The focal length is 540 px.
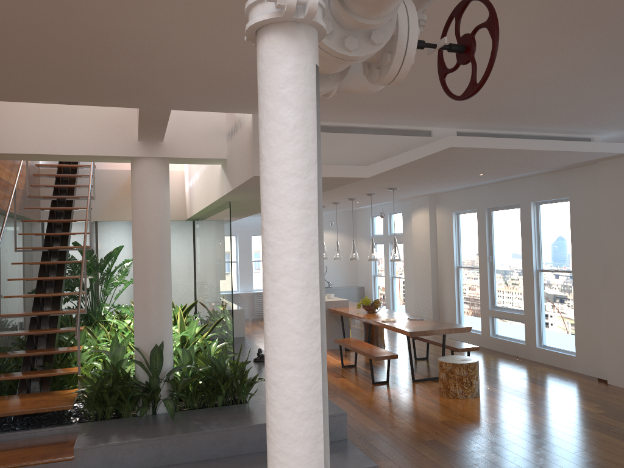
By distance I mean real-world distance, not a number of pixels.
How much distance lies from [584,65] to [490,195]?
6.06 metres

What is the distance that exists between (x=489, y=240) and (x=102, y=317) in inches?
240

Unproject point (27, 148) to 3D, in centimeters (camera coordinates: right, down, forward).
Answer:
(-231, -69, 437)

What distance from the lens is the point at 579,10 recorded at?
2259 mm

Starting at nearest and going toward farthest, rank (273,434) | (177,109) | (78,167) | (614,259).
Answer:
(273,434)
(177,109)
(614,259)
(78,167)

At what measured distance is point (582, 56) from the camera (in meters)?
2.83

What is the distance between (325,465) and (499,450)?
418 centimetres

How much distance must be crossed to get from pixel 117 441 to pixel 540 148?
13.4 feet

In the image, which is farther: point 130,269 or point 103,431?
point 130,269

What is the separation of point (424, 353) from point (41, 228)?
6.32 m

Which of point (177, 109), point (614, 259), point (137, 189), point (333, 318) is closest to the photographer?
point (177, 109)

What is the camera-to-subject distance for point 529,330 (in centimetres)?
804

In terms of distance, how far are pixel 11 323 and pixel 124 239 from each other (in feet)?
7.67

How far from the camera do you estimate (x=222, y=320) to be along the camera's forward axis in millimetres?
6307

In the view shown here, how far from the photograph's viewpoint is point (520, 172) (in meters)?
6.05

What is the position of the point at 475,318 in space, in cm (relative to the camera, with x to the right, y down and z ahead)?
(285, 147, 943)

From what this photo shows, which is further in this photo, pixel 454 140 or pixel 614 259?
pixel 614 259

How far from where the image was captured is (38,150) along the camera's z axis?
14.4 feet

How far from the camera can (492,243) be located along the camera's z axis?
8.91 m

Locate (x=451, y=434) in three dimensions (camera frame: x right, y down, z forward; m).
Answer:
(1.29, 1.84, 4.97)

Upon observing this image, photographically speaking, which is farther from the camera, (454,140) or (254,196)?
(254,196)

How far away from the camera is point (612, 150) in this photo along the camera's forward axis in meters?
4.84

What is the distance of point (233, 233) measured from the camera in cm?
1373
